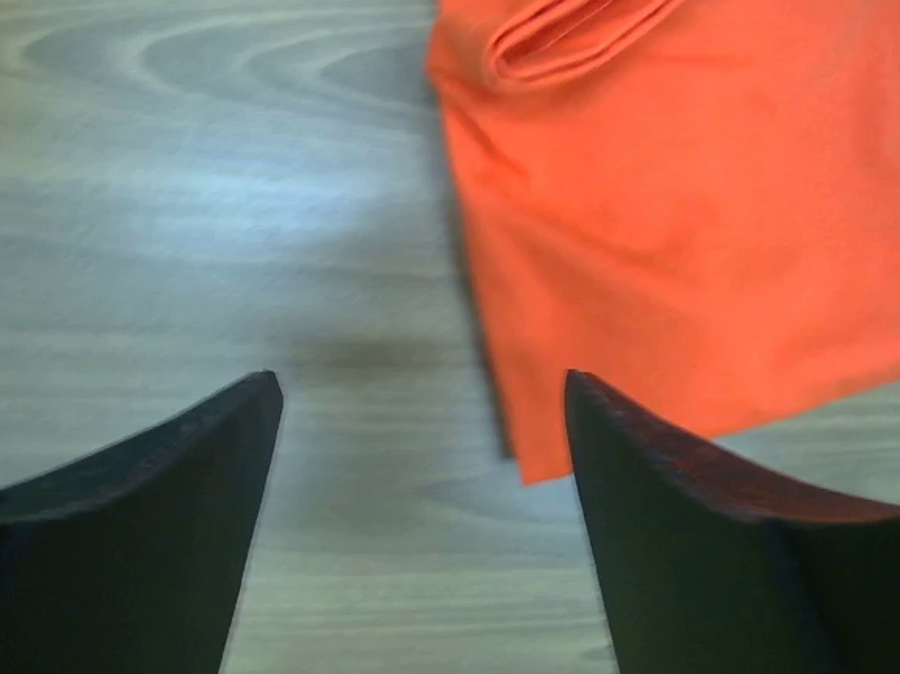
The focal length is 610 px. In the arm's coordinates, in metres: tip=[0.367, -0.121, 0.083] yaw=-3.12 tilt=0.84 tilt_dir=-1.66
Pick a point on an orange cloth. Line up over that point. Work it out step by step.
Orange cloth: pixel (692, 122)
Going straight down, the gripper lands at: (407, 352)
Gap right in the picture ≈ 0.097 m
Gap up in the picture ≈ 0.079 m
Picture right, in the arm's axes = (cos(yaw), sin(yaw)) = (cos(-3.12), sin(-3.12)) = (-1.000, -0.022)
Picture up, in the arm's axes = (-sin(yaw), cos(yaw)) = (0.022, -1.000)
Move = gap right × picture right + gap up × picture up = 0.097 × (-1.000, -0.022) + 0.079 × (0.022, -1.000) = (-0.095, -0.081) m
Target = tip + move = (0.367, -0.121) + (-0.095, -0.081) = (0.272, -0.202) m
Distance to move = √((-0.095)² + (-0.081)²) = 0.125 m
Lined up before moving (within 0.02 m)? 0.125 ≥ 0.02, so no
